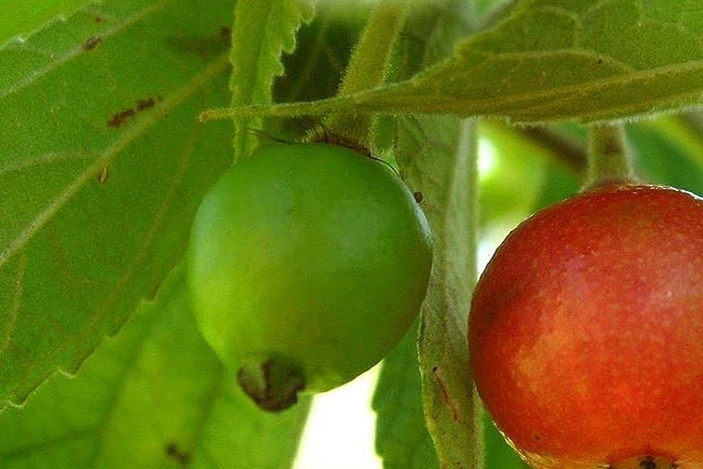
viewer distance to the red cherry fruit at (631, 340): 9cm
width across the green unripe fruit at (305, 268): 1cm
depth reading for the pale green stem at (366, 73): 9cm
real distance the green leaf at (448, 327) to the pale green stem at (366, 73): 1cm
